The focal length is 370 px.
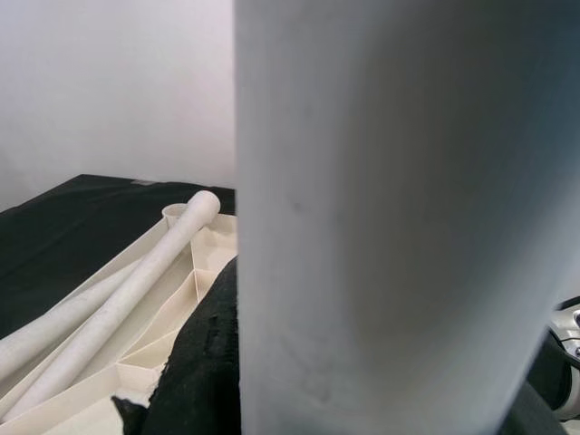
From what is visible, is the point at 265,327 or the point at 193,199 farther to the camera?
the point at 193,199

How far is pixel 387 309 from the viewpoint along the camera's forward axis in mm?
57

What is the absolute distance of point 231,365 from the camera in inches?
2.61

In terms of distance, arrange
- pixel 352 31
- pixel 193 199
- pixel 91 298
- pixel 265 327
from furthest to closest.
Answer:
pixel 193 199
pixel 91 298
pixel 265 327
pixel 352 31

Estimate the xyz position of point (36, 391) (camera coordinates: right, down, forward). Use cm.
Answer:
(-21.6, 14.5, 30.8)

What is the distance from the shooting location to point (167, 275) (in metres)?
0.47

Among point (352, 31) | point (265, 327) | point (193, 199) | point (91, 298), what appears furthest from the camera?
point (193, 199)

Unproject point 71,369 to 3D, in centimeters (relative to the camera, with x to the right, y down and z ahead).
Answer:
(-20.1, 13.7, 33.2)

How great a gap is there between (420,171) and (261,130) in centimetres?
3.6

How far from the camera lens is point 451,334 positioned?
0.06 m

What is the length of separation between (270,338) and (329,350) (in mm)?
11

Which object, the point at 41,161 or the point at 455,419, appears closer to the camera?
the point at 455,419

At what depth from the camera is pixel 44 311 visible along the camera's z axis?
0.44 metres

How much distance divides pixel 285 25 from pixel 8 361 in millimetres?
456

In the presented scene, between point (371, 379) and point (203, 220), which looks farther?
point (203, 220)

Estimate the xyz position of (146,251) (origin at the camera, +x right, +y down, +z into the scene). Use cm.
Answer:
(-21.6, 4.9, 54.0)

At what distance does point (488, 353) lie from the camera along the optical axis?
0.197 ft

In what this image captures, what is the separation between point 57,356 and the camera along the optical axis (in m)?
0.34

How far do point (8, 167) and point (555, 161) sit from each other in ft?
3.64

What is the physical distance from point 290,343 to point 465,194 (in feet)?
0.12

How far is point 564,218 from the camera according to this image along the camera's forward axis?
2.25 inches

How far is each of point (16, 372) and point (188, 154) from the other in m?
0.54

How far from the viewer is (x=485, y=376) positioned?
0.06 metres
